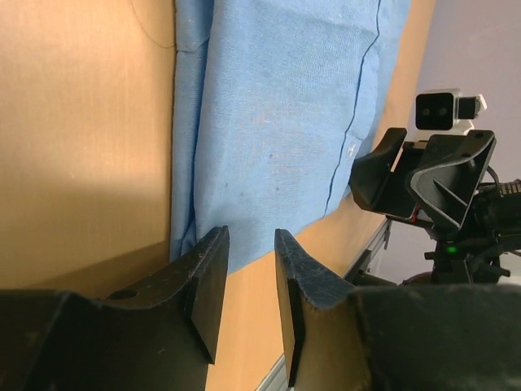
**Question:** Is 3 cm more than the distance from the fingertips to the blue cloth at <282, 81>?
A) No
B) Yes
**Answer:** A

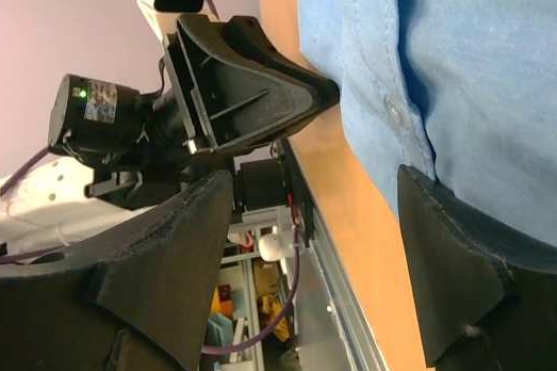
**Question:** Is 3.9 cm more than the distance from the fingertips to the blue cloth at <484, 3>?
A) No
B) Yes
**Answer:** A

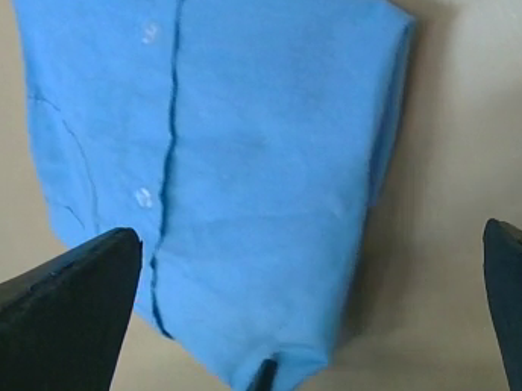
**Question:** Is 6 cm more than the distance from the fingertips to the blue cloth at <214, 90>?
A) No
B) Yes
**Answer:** A

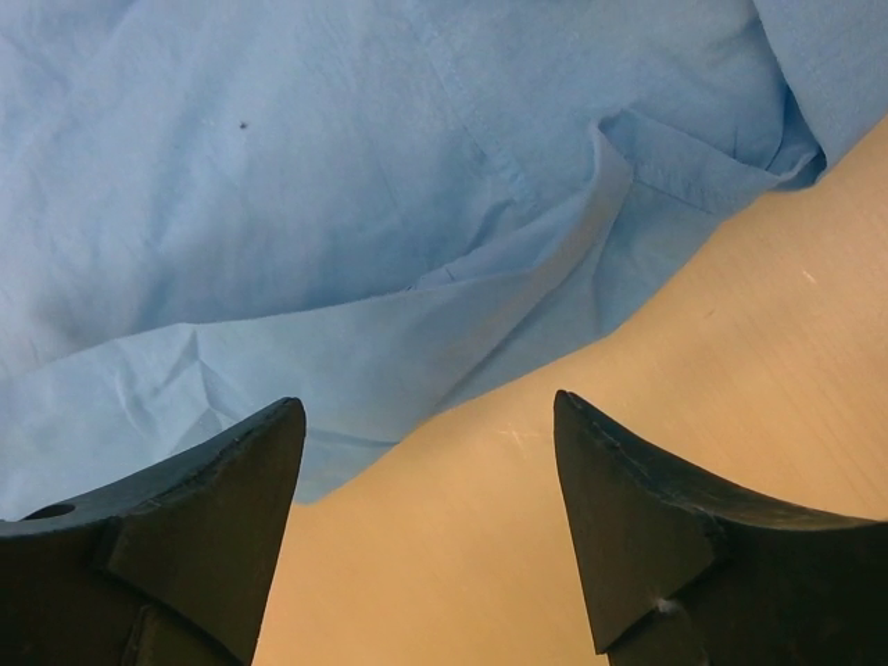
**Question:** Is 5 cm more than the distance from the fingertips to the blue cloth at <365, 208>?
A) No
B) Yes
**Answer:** A

